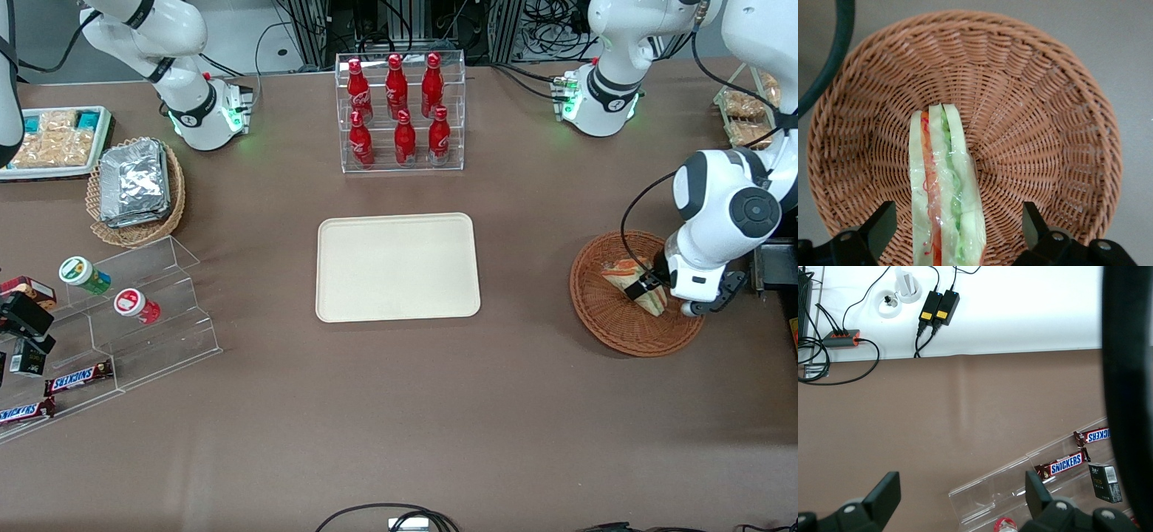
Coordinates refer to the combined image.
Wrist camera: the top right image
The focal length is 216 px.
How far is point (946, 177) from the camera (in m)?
0.172
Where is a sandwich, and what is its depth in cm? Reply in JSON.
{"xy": [944, 188], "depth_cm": 16.7}
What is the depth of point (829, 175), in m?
0.214
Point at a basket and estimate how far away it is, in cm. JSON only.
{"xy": [1048, 121], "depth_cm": 22.6}
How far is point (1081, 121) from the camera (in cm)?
19.7
